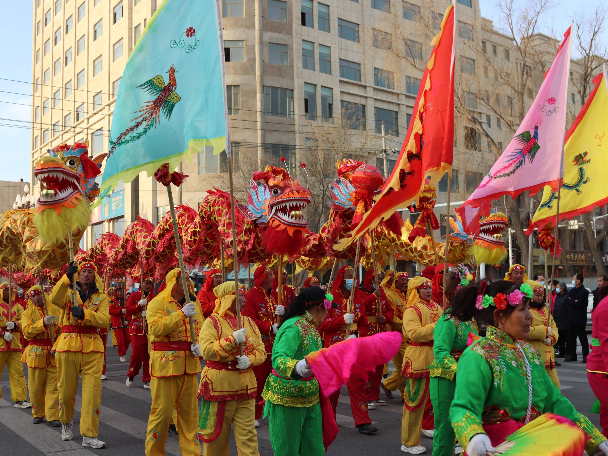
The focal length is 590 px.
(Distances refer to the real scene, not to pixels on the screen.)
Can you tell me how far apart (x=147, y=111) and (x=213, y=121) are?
73 cm

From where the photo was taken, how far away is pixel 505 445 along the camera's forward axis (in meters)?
2.70

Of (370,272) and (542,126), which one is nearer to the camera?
(542,126)

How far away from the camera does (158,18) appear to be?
18.2 feet

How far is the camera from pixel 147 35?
5560mm

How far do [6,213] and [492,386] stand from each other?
7439 mm

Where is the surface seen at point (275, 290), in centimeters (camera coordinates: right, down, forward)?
(-40, 87, 816)

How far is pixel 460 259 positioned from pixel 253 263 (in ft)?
13.3

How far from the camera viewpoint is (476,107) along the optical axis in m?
22.9

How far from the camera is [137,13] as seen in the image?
111ft

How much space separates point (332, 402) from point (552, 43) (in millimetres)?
17294

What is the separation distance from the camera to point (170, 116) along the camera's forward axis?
535 cm

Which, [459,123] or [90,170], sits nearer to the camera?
[90,170]

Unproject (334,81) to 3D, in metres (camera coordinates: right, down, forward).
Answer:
(1.69, -8.04, 32.40)

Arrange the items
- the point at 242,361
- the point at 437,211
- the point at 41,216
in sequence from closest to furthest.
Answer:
1. the point at 242,361
2. the point at 41,216
3. the point at 437,211

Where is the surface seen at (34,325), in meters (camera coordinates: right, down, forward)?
(-3.60, 1.31, 7.82)

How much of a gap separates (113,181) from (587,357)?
488 centimetres

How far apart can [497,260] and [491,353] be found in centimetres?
638

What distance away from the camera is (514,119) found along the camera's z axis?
19954 millimetres

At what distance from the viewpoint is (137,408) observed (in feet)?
28.4

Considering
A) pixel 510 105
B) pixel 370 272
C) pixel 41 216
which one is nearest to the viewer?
pixel 41 216

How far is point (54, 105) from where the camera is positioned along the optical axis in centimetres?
4369

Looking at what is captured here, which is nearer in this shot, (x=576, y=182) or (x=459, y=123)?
(x=576, y=182)
